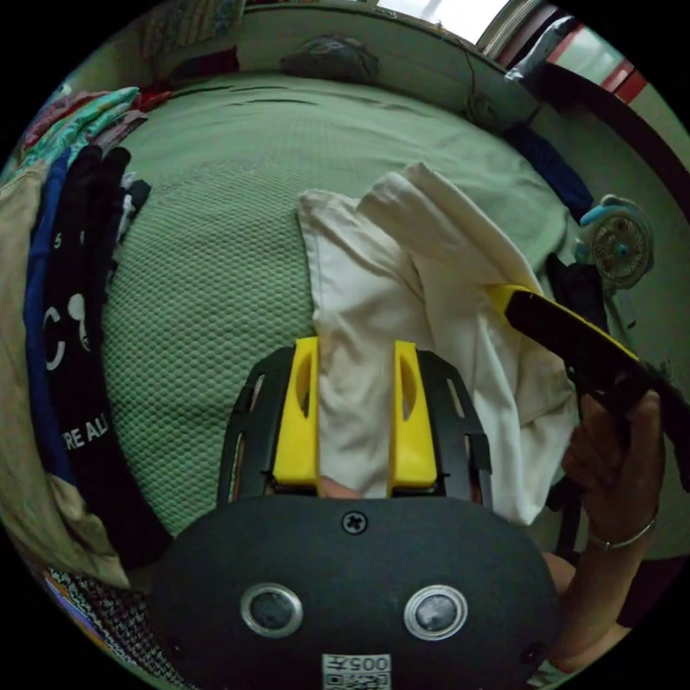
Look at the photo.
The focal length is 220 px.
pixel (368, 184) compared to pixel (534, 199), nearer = pixel (368, 184)
